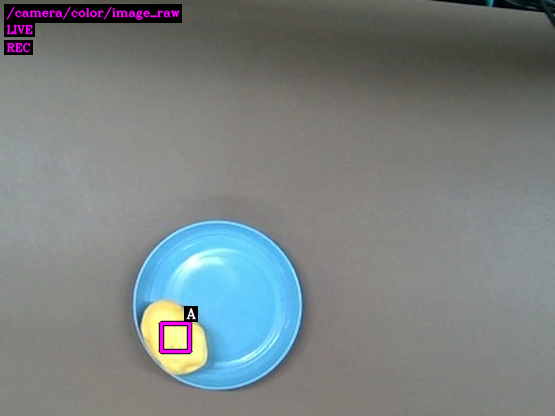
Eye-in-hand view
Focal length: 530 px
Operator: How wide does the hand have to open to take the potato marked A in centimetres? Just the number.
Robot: 6.2
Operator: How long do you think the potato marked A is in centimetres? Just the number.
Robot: 9.2
